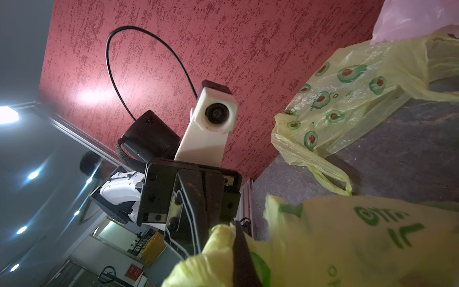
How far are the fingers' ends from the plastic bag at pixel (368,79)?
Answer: around 0.446 metres
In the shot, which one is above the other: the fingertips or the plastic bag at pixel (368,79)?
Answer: the plastic bag at pixel (368,79)
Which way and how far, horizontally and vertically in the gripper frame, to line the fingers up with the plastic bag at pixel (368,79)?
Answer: 0.313 metres right; 0.042 metres up
